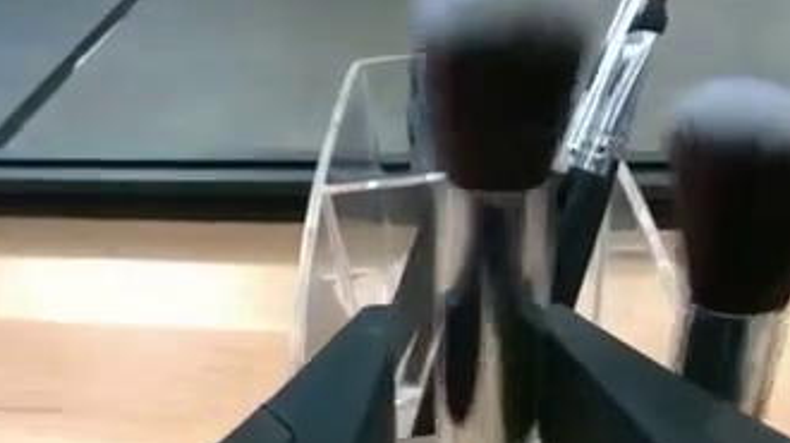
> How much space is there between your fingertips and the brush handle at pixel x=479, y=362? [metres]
About 0.019 metres.
